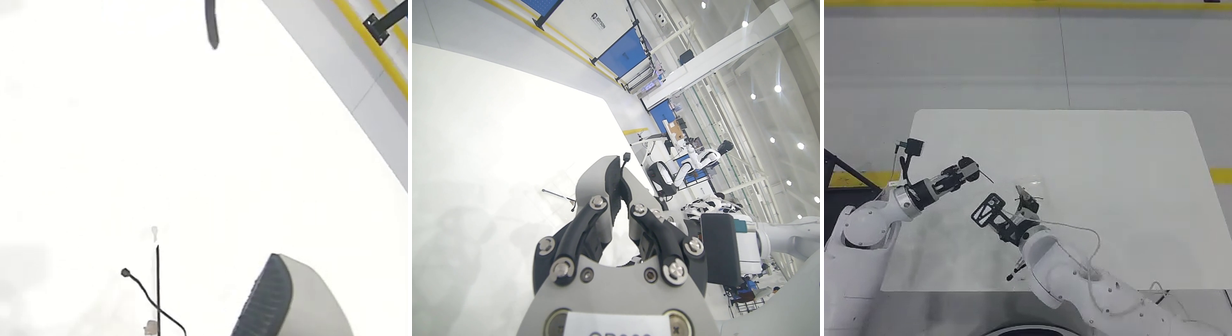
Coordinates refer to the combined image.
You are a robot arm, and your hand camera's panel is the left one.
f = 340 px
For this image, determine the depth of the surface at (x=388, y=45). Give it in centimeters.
~188.8 centimeters
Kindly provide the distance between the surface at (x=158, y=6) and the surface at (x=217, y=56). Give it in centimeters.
~7.6 centimeters
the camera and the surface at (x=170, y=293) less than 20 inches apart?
yes
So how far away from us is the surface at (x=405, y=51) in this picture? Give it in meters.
~1.903 meters
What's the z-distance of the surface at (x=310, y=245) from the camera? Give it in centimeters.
~36.9 centimeters
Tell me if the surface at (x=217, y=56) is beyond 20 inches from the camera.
no
